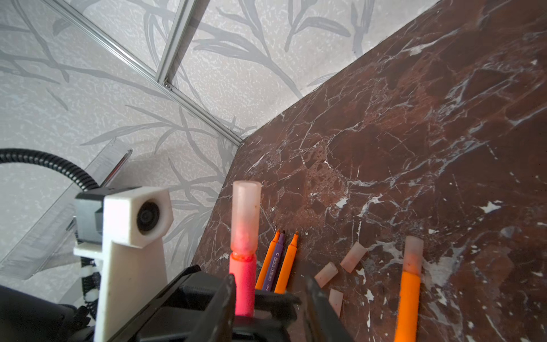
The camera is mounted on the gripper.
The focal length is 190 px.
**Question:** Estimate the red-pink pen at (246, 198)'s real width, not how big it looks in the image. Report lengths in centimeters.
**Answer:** 1.4

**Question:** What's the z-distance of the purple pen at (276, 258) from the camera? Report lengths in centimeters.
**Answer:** 34.4

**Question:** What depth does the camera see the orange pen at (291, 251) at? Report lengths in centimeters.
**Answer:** 32.4

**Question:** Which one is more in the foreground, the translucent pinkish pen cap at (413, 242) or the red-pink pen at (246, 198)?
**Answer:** red-pink pen

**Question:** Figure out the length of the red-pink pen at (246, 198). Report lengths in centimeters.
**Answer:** 7.0

